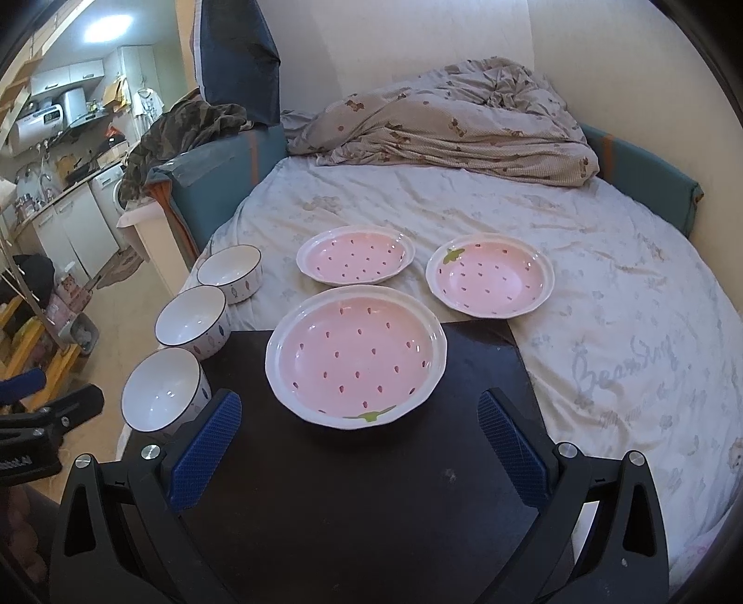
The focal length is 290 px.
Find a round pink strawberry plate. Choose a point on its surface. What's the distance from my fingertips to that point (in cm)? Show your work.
Where the fingertips would meet: at (362, 388), depth ≈ 12.9 cm
Round pink strawberry plate: at (360, 355), depth ≈ 32.8 cm
Forward = object depth − fingertip depth = 32.8 − 12.9 = 19.9 cm
Right of the fingertips ≈ -0.1 cm
Down from the fingertips ≈ 1.7 cm
Total distance = √(forward² + right² + down²) = √(19.9² + (-0.1)² + 1.7²) = 20.0 cm
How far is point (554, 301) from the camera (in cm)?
34.3
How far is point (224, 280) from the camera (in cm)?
45.6
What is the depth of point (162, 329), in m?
0.32
